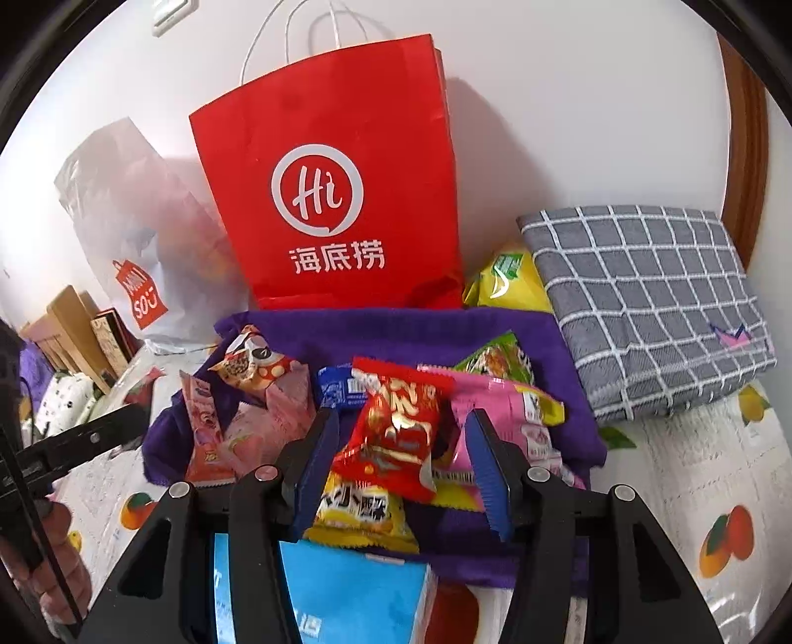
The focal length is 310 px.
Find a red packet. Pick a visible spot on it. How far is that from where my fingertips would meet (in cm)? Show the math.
Where the fingertips would meet: at (404, 421), depth ≈ 12.9 cm
Red packet: at (386, 453), depth ≈ 13.4 cm
Forward = object depth - fingertip depth = 13.4 - 12.9 = 0.5 cm
Right of the fingertips ≈ -0.8 cm
Down from the fingertips ≈ 1.7 cm
Distance = √(forward² + right² + down²) = √(0.5² + (-0.8)² + 1.7²) = 1.9 cm
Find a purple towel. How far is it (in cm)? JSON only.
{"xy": [408, 336], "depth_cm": 28.3}
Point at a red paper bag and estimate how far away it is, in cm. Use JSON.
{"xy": [328, 159], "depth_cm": 20.5}
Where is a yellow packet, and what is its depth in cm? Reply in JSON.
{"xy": [510, 283], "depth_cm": 27.4}
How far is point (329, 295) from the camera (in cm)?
29.5
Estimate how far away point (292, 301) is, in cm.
31.0
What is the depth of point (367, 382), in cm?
15.2
